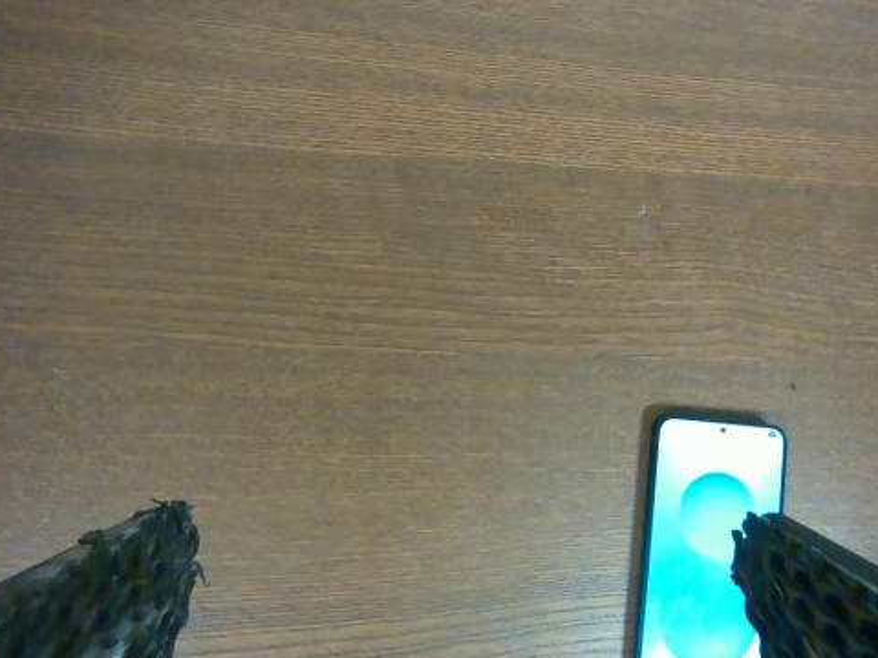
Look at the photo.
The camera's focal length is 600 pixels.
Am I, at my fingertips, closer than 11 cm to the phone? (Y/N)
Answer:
N
